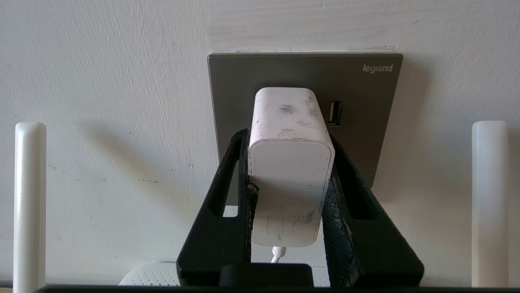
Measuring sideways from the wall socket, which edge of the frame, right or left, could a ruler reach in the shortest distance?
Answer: right
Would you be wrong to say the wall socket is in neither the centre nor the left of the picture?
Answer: no
